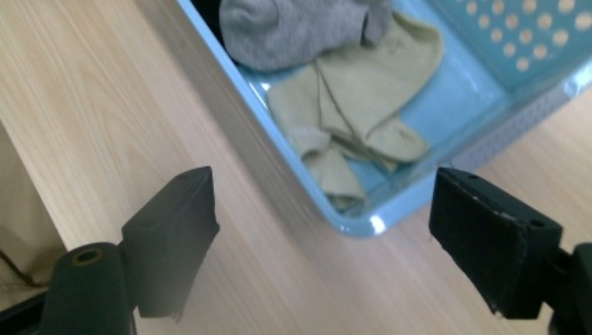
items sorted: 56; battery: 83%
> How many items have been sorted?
56 items
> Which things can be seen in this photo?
A plastic basket with folded fabric items in it, a wood-grain surface, and two dark gripper fingers.
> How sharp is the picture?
It is somewhat soft and blurry, with little fine detail in the fabric.
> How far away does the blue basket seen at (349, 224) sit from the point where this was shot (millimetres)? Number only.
144
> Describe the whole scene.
A blue plastic basket sits on a light wood-grain surface, holding a grey fabric item and a pale green one. Two black gripper fingers reach in from the lower left and lower right. A brownish area with a dark cord-like line shows at the left edge.
